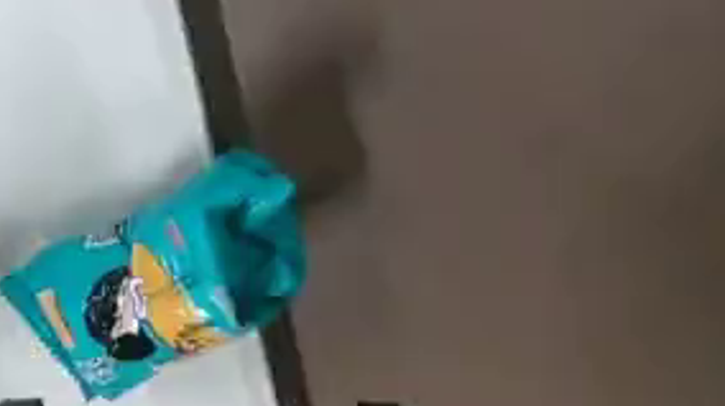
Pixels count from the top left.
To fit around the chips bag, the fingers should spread 1.8 inches.
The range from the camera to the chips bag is 11.5 inches.
